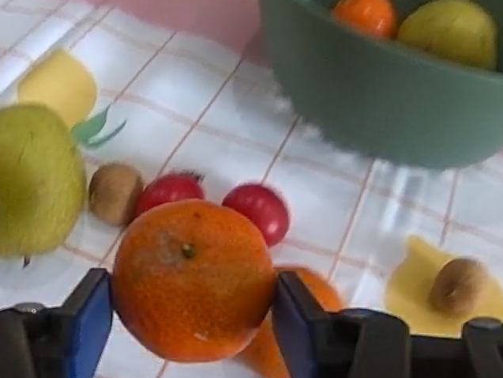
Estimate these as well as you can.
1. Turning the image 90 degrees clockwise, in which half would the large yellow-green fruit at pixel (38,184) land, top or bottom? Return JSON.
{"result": "top"}
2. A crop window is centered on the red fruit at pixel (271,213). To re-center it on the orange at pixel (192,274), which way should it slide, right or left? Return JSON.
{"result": "left"}
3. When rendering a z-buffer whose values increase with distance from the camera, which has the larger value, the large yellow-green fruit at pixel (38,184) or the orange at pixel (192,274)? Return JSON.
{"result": "the large yellow-green fruit"}
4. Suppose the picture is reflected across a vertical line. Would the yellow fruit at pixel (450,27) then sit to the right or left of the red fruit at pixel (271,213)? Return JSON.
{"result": "left"}
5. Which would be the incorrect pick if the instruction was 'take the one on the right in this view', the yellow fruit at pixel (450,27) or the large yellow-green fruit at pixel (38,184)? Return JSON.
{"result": "the large yellow-green fruit"}
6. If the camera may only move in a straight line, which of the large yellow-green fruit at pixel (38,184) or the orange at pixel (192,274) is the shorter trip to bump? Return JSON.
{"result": "the orange"}
